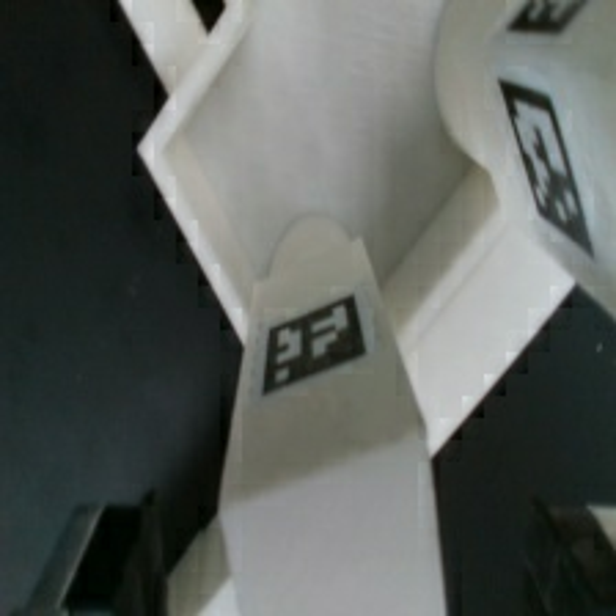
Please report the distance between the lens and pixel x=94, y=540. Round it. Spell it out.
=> Seven centimetres
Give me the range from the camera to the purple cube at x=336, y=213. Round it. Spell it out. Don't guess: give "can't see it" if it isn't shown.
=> can't see it
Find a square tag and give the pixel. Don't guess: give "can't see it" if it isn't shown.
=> x=312, y=336
